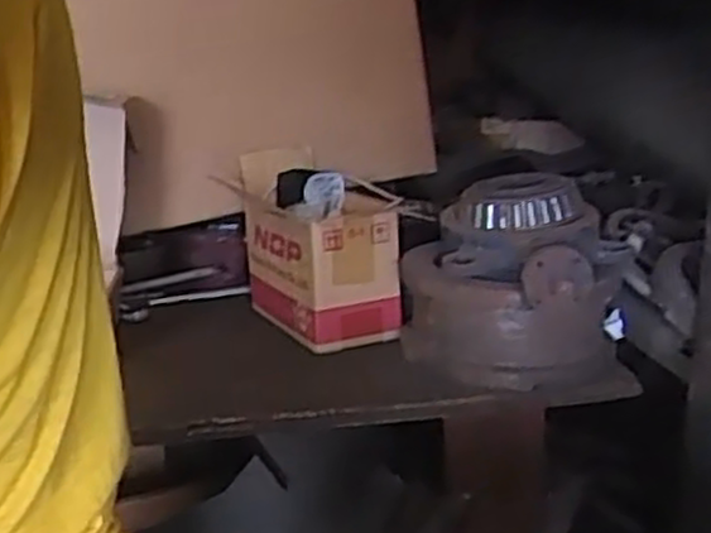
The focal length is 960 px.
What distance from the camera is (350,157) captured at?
120.0 centimetres

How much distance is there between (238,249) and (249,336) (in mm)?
141

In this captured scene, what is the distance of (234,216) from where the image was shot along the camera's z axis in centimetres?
119.0

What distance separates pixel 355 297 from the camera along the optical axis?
0.999 metres

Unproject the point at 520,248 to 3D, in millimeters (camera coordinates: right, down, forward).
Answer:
(152, -17, 891)

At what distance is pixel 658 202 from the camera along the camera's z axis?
1.191m

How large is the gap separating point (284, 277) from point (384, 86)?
0.294 metres

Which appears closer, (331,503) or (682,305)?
(682,305)

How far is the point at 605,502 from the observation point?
1315 mm

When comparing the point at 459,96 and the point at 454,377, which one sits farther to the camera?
the point at 459,96

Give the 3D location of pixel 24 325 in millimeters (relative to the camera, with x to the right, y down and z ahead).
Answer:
(-93, 17, 268)

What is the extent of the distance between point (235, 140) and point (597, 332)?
49.0 centimetres

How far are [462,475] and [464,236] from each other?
233mm

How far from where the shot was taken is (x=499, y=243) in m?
0.920

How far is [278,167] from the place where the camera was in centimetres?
117.9

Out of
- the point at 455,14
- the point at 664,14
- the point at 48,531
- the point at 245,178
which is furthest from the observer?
the point at 455,14

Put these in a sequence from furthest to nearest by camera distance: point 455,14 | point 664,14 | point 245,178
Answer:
point 455,14 > point 664,14 > point 245,178

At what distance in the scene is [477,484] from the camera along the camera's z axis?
0.923 meters

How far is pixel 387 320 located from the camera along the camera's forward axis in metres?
1.043

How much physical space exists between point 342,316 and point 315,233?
0.306ft

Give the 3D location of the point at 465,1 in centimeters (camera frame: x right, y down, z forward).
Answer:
(17.6, -42.4, 155.0)

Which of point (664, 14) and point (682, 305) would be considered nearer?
point (682, 305)

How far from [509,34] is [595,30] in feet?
0.693
